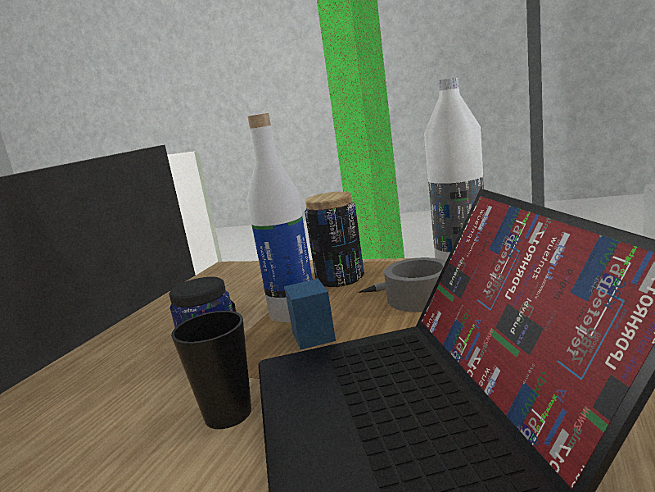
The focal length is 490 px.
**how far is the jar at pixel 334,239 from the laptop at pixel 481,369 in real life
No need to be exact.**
Roughly 38 cm.

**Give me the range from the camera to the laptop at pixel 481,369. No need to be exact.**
Its depth is about 48 cm.

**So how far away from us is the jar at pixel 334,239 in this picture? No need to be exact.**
81 cm.

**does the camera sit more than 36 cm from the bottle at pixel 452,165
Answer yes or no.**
yes

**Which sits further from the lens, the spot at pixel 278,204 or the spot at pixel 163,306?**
Probably the spot at pixel 163,306.

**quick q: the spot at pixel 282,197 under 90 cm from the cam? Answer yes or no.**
yes

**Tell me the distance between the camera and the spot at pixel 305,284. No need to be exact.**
That's 67 cm.

